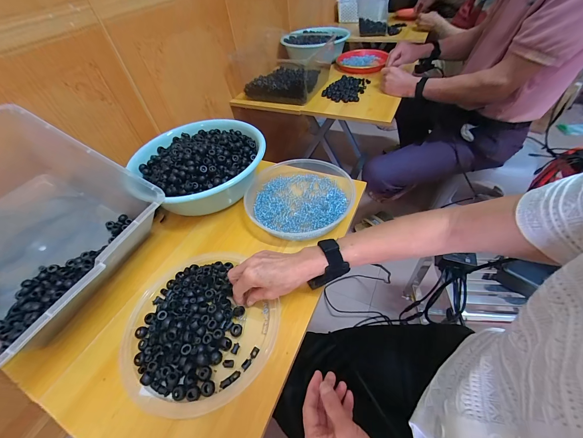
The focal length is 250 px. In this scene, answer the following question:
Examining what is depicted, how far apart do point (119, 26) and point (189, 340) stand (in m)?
0.67

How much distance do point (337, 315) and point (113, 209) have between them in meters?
0.72

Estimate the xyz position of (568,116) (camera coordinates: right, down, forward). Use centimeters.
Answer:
(158.5, -58.5, 144.0)

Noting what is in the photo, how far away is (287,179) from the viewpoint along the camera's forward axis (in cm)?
60.4

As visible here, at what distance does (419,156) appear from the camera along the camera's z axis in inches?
30.52

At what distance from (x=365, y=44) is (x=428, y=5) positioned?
1.838 ft

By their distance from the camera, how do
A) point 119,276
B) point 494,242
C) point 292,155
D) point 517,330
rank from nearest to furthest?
1. point 517,330
2. point 494,242
3. point 119,276
4. point 292,155

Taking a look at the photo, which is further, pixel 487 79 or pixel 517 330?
pixel 487 79

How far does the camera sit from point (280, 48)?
3.403 ft

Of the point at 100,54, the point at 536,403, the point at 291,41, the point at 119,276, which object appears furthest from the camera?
the point at 291,41

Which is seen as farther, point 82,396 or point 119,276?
point 119,276

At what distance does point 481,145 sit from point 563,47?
27.8 cm

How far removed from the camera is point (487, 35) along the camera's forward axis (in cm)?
72.8

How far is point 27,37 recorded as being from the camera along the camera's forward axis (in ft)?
1.46

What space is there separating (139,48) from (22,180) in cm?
39.4

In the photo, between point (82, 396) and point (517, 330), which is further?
point (82, 396)

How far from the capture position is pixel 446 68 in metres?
0.97

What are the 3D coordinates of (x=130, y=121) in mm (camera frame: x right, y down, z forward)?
(-410, -248, 639)

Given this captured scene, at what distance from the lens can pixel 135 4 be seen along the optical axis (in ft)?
1.96

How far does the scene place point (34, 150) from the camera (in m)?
0.46

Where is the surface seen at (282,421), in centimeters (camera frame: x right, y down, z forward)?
(-1.7, 37.4, 46.5)

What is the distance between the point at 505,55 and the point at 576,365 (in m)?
0.75

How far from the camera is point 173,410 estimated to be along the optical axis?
1.024 feet
